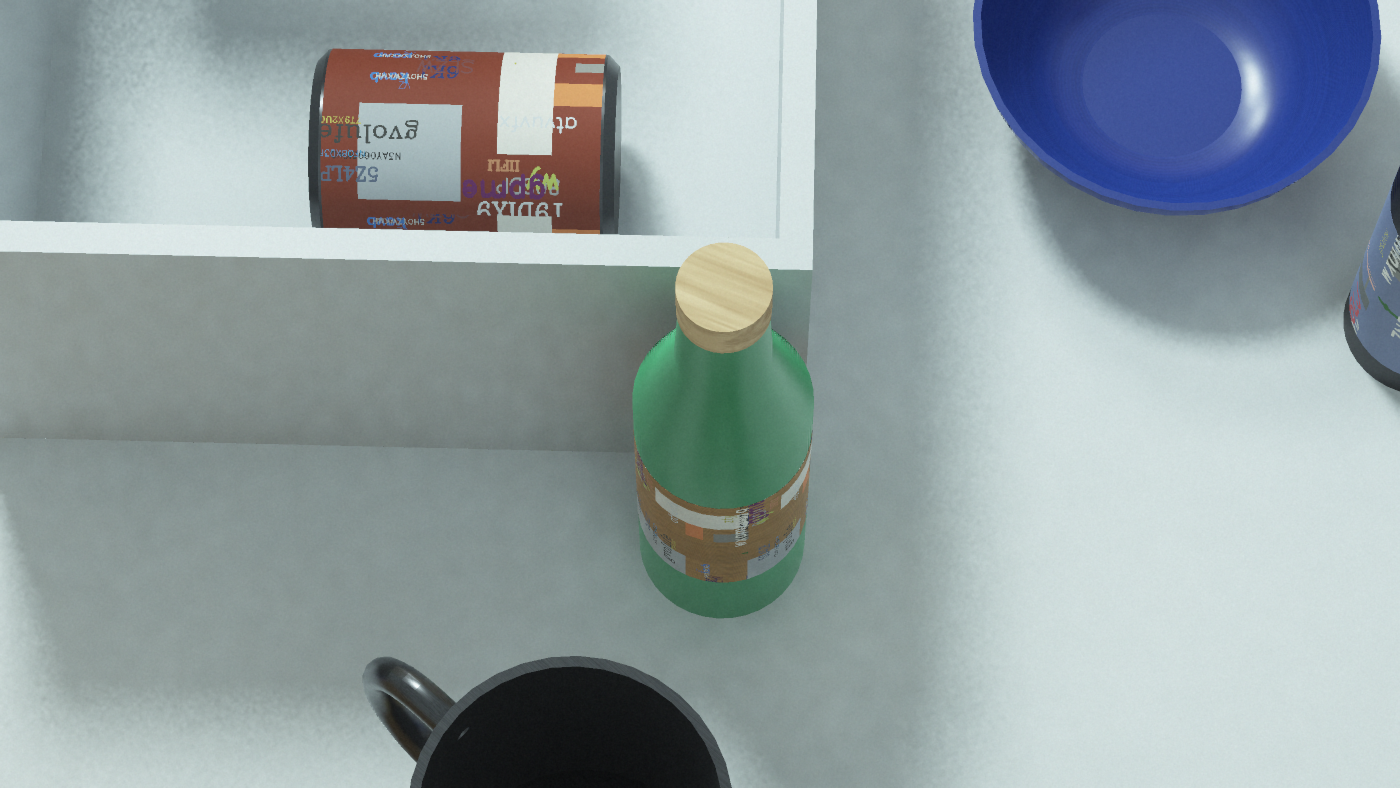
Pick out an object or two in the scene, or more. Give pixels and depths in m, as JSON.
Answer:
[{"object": "bowl", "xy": [1179, 92], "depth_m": 1.433}, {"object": "bottle", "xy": [722, 442], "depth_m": 1.216}]

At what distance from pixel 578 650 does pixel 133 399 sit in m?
0.183

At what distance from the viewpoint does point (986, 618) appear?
1.359 m

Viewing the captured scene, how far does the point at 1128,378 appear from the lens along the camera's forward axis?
139.4cm

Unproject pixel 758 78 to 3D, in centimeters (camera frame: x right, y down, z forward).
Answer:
(2.2, -12.0, 143.7)

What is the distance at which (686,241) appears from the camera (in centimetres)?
122.9

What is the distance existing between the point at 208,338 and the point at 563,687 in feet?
1.001

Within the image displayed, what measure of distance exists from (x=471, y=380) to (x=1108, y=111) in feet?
0.913

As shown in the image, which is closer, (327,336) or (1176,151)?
(327,336)

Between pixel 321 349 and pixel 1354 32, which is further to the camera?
pixel 1354 32

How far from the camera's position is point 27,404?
4.444 ft

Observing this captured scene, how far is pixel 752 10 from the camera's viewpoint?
144.8 centimetres

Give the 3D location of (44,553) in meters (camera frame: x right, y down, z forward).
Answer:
(-0.238, 0.058, 1.370)

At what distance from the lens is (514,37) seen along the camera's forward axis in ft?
4.737

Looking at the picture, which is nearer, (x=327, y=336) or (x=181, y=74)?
(x=327, y=336)

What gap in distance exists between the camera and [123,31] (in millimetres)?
1445

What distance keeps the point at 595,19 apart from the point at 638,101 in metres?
0.039

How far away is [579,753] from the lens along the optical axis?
109.6cm
